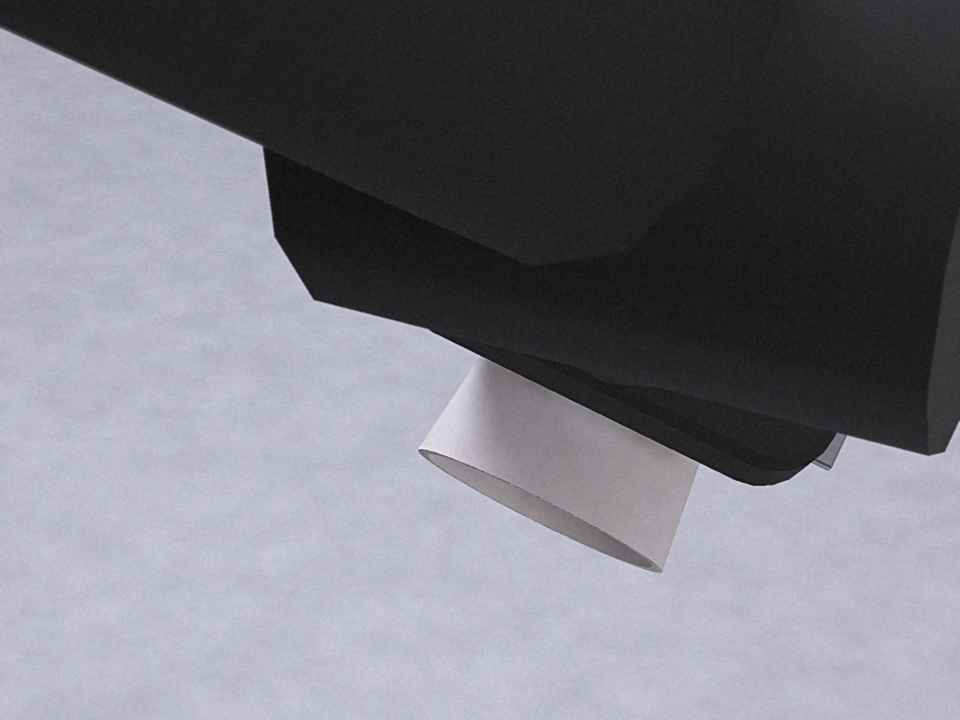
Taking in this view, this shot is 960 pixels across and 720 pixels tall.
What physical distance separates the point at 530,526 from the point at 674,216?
1661 millimetres

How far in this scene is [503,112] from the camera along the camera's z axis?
216 millimetres

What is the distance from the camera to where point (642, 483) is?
48.0cm

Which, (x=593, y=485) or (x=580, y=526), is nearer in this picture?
(x=593, y=485)

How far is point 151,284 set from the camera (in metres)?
2.343

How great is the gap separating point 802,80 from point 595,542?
0.309m

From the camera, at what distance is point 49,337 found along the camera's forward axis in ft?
7.219

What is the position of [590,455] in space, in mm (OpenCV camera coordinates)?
(28, 24, 475)

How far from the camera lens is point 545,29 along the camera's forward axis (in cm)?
20.9

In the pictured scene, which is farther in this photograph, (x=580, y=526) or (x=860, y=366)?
(x=580, y=526)

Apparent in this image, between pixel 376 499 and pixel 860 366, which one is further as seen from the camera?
pixel 376 499

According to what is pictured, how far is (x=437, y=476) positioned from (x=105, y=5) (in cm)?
179.8

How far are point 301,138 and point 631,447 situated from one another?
0.897 feet

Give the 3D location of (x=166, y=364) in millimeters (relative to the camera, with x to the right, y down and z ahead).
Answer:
(-356, 5, 2158)

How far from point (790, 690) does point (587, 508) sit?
1259mm

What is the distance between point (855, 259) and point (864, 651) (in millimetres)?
1557

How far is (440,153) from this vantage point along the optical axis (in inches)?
8.62

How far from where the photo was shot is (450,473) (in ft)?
1.731

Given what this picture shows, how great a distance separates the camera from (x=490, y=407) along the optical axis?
0.485m

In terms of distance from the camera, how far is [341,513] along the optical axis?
74.70 inches

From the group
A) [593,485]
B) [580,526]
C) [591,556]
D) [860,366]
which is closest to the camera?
[860,366]

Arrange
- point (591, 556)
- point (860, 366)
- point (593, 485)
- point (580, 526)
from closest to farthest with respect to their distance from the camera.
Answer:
point (860, 366) → point (593, 485) → point (580, 526) → point (591, 556)

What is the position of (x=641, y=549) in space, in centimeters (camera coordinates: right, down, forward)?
(4.1, 4.8, 48.2)
